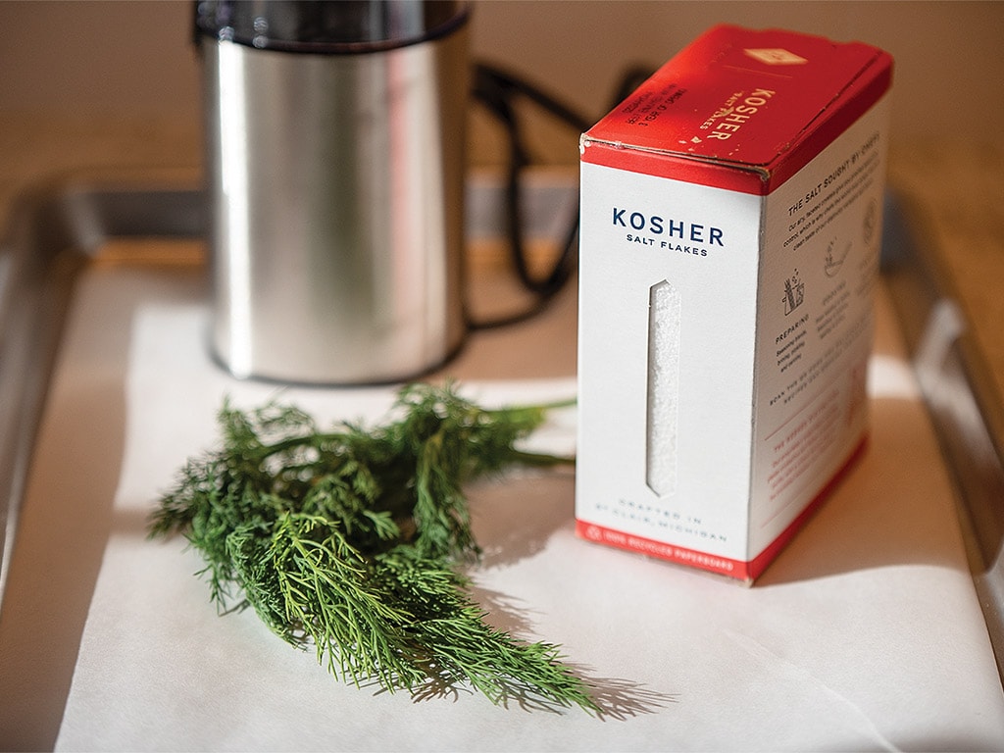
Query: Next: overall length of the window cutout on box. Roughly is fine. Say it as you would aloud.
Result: Seventy-two millimetres.
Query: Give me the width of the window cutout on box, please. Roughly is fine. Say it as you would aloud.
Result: Nine millimetres.
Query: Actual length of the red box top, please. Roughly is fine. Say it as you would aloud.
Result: One hundred four millimetres.
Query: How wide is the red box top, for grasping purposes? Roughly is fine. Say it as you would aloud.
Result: Fifty-seven millimetres.
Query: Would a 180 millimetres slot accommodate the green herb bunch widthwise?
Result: Yes.
